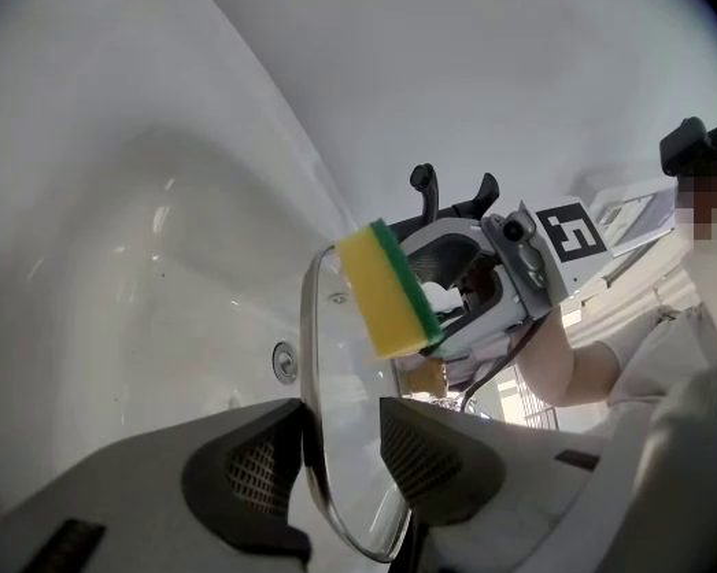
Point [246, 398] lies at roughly 20 centimeters from the camera.
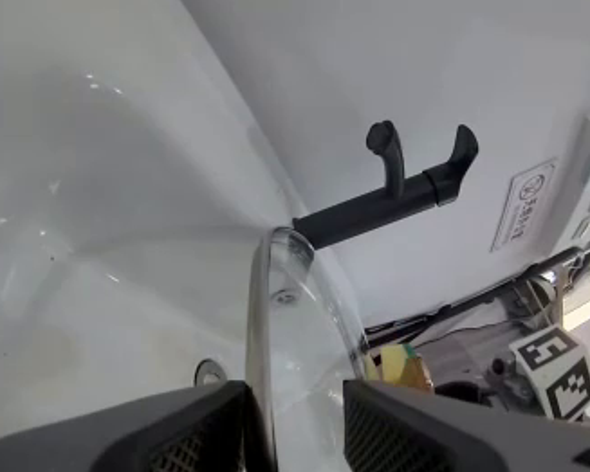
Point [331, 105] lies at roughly 28 centimeters from the camera.
